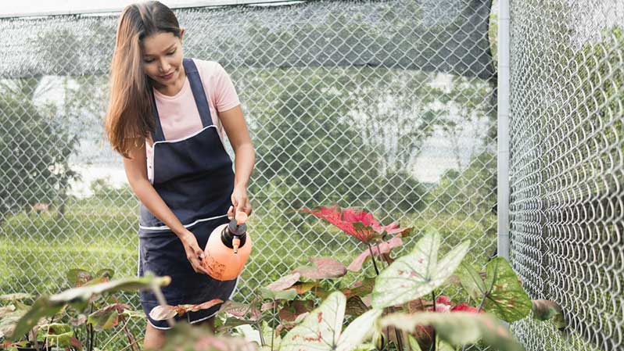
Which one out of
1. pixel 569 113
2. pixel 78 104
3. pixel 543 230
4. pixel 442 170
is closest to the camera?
pixel 569 113

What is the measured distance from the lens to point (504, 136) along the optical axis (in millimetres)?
2422

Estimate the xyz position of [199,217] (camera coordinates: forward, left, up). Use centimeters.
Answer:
(203, 39, -14)

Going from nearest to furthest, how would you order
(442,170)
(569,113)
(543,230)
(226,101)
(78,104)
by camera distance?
(569,113) → (543,230) → (226,101) → (442,170) → (78,104)

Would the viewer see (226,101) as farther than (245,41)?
No

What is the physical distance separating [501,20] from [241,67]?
1309 millimetres

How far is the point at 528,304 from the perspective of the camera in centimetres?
116

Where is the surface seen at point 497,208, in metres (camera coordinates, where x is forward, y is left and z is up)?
(2.50, -0.78, -0.14)

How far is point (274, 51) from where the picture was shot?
9.97ft

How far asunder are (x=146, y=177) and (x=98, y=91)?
159cm

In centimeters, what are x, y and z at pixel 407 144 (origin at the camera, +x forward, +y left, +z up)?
(280, -45, 15)

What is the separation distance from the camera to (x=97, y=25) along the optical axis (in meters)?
3.33

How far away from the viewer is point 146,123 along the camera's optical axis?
1.91m

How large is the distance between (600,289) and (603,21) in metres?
0.50

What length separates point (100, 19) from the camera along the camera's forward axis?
3327mm

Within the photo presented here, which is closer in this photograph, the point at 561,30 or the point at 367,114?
the point at 561,30

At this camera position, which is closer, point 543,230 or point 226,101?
point 543,230

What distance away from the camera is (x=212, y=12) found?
3124 mm

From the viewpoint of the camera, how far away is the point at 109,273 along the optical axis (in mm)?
1791

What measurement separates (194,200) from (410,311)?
110 cm

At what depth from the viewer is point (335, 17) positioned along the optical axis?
2936mm

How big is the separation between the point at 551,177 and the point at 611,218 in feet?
1.89

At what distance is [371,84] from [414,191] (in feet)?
1.83
